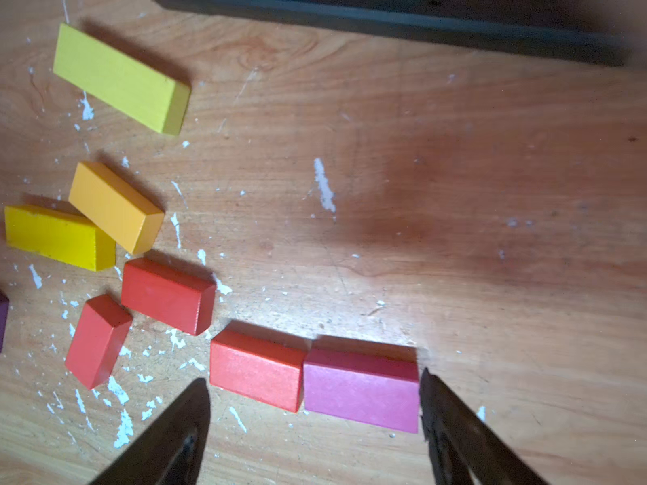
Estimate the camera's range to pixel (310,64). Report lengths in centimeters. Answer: 14.2 centimeters.
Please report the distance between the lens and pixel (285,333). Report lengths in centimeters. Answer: 16.9 centimeters.
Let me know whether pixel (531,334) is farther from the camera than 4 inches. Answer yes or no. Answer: Yes.
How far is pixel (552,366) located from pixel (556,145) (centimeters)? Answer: 9.5 centimeters.
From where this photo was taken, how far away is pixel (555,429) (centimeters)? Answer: 13.7 centimeters.
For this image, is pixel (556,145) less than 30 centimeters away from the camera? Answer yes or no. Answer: Yes.
